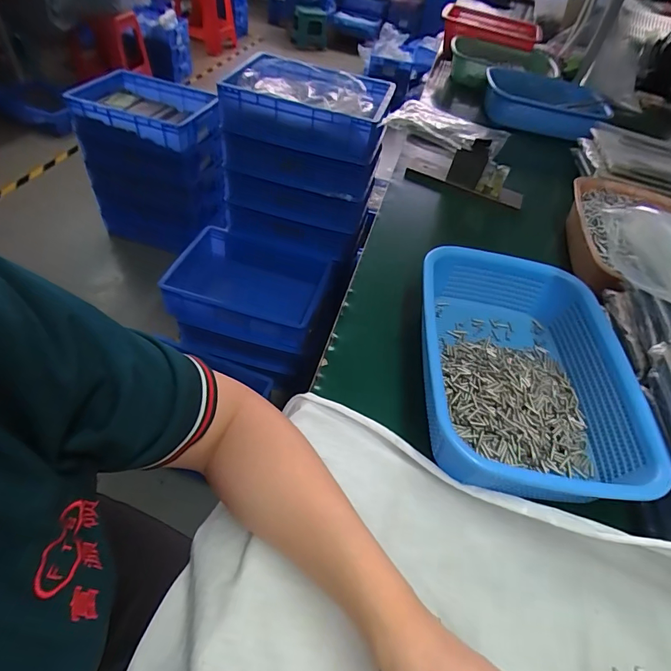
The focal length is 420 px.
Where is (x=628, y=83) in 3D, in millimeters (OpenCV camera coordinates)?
(853, -733, 1212)

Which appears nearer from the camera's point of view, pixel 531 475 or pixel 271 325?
pixel 531 475

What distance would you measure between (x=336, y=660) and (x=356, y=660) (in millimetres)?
14

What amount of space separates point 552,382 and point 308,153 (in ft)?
2.825

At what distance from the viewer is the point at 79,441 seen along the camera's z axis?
231 mm

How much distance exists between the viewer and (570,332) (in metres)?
0.505

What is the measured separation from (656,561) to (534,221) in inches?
21.88

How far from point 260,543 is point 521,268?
416 mm

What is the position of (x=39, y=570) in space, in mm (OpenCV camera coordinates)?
(-150, 119, 212)

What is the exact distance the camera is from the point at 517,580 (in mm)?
335

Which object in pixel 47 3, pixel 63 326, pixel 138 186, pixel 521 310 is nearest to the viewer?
pixel 63 326

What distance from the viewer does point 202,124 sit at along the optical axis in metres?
1.358

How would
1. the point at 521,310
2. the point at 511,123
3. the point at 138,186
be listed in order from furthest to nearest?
the point at 138,186
the point at 511,123
the point at 521,310

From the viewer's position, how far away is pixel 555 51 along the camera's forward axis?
4.334 feet

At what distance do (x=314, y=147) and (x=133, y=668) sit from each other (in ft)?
3.435

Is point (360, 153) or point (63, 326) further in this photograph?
point (360, 153)

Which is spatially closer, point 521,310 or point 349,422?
point 349,422

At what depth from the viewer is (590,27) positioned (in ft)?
4.015

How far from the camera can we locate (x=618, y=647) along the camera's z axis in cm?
31.3

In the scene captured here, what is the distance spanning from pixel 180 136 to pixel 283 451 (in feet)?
4.359

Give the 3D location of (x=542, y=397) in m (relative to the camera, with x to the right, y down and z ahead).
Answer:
(0.215, 0.064, 0.433)

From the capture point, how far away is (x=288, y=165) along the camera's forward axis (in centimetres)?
110.7

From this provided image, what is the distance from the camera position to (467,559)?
1.111 ft
